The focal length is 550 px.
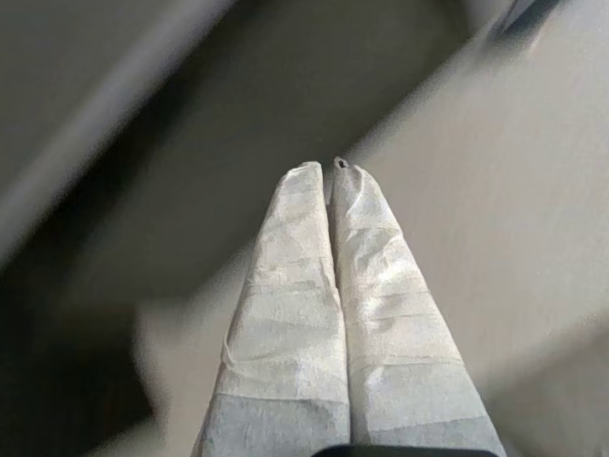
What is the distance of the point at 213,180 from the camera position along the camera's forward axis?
38.0cm

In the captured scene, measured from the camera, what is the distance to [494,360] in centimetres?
42.8

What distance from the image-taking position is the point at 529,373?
1.373ft

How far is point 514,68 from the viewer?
0.452m

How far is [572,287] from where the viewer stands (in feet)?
1.359

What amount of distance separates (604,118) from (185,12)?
0.330 meters

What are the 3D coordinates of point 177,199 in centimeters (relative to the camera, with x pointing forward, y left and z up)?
(37.7, 9.0, 2.0)

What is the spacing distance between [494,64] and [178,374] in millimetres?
408

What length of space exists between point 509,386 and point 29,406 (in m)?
0.520

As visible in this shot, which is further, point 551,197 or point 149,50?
point 551,197

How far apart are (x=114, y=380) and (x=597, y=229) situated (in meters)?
0.476

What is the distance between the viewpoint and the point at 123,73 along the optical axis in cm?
24.9

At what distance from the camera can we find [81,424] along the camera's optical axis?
23.20 inches

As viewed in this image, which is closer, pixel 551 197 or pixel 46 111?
pixel 46 111

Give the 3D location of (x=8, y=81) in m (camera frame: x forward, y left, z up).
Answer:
(0.283, 0.160, 0.079)

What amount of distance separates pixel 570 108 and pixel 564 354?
18.6 cm

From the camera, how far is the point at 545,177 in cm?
43.2

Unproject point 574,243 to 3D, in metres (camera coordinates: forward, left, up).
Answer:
(0.418, -0.198, -0.010)

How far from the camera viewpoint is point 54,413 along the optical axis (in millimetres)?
608

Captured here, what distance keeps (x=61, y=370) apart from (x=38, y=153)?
41.1cm
